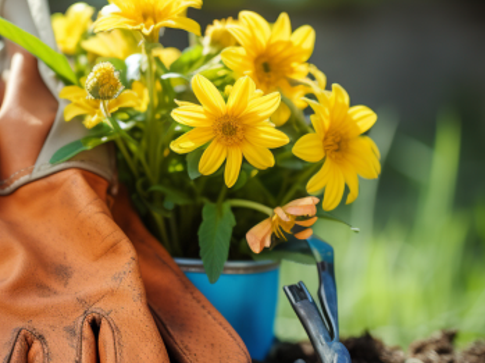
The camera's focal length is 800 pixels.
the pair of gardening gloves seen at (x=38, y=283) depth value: 0.388 m
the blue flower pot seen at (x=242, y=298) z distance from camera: 0.416 m
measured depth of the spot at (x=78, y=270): 0.390 m
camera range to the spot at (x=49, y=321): 0.372 m
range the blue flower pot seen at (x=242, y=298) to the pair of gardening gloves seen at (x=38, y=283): 0.108 m
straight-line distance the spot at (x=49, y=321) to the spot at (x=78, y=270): 0.032 m
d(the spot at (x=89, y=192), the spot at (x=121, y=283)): 0.051 m
